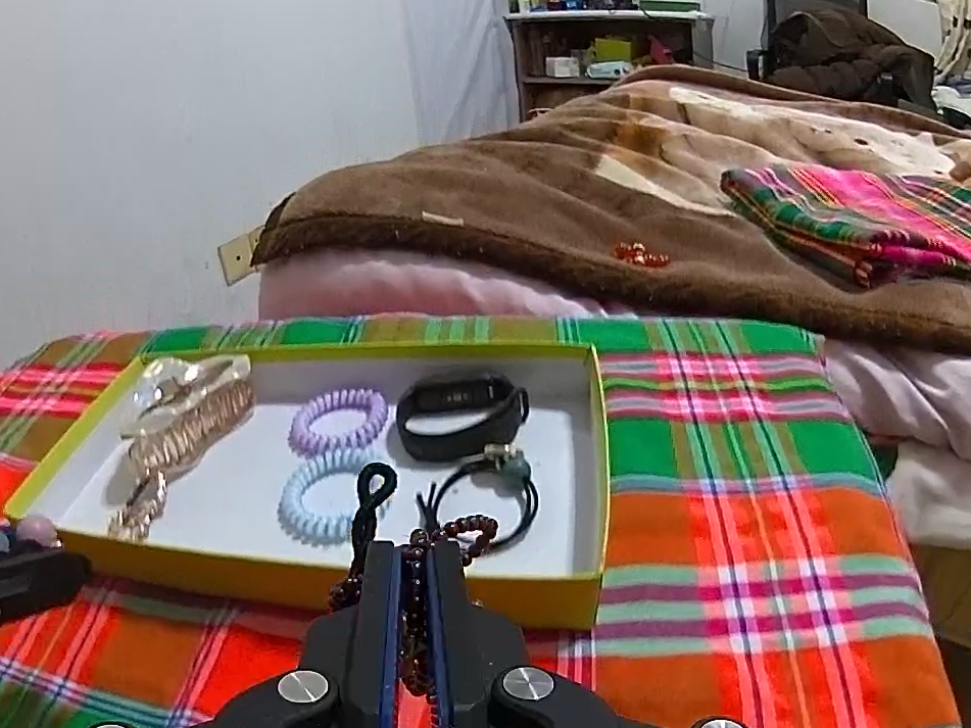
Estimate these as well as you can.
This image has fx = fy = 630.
Q: Given the plaid cloth at x=759, y=582 and the black wristband at x=492, y=397, return the one closer to the camera.
A: The plaid cloth is the nearer one.
Q: Judging by the image, how wide do you think the black wristband at x=492, y=397 is in cm?
A: Close to 7 centimeters.
